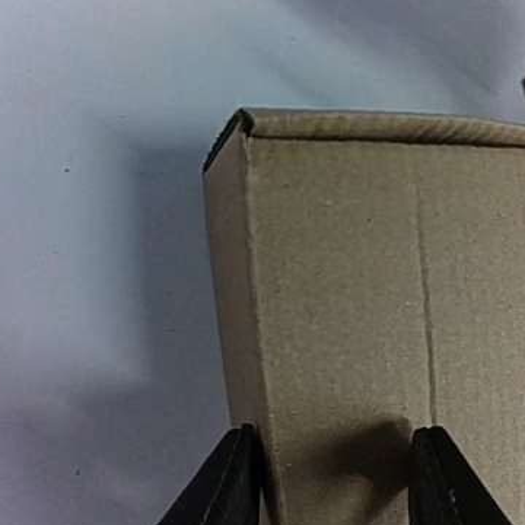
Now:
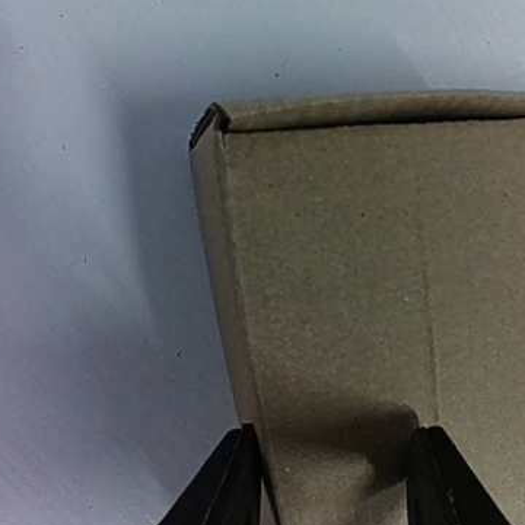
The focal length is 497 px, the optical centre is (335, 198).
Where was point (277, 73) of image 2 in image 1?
[73, 168]
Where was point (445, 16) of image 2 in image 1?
[238, 32]
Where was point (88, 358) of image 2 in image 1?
[7, 500]
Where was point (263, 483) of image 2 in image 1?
on the gripper
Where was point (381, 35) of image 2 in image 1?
[170, 83]
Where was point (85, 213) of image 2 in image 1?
out of view
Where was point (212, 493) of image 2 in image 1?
on the gripper
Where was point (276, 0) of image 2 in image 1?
[51, 93]
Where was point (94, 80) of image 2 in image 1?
out of view
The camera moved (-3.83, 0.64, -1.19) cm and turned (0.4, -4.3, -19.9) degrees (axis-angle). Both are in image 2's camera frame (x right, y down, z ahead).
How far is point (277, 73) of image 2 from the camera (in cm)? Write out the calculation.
Match in image 1: (73, 168)
Lens distortion: too large to triangulate
Estimated depth ≈ 13.8 cm
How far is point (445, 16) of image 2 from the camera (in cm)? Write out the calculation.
Match in image 1: (238, 32)
Lens distortion: too large to triangulate
Estimated depth ≈ 16.2 cm
